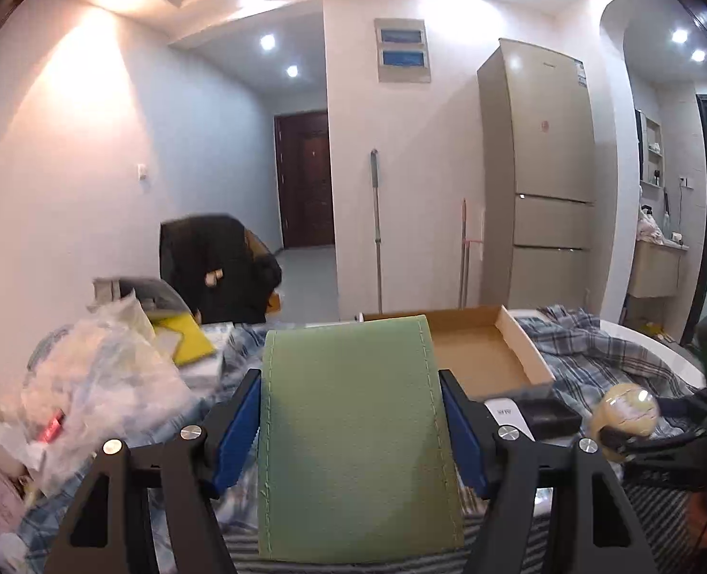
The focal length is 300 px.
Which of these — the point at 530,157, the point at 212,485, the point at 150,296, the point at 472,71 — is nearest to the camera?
the point at 212,485

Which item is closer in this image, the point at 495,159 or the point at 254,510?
the point at 254,510

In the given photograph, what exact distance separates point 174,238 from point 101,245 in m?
0.535

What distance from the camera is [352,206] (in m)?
1.743

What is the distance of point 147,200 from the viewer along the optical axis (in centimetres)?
159.6

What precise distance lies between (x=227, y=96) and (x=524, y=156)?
300.4 centimetres

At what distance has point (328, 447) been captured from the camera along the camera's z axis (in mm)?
88

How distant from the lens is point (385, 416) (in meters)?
0.094

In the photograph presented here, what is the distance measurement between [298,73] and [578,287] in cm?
364.6

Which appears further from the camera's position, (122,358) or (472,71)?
(472,71)

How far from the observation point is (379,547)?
0.064m

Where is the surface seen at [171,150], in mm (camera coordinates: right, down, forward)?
(-1407, -1081, 1795)

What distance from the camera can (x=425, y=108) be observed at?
150.2 centimetres

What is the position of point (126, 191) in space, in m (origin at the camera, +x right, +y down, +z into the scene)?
(-1.428, -0.618, 1.372)

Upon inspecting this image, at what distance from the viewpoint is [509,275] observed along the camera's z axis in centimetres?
134.5

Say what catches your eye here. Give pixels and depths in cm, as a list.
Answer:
- green case (357,447): 8.7 cm

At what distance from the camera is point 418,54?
1.367m

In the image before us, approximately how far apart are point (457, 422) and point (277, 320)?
2.264m
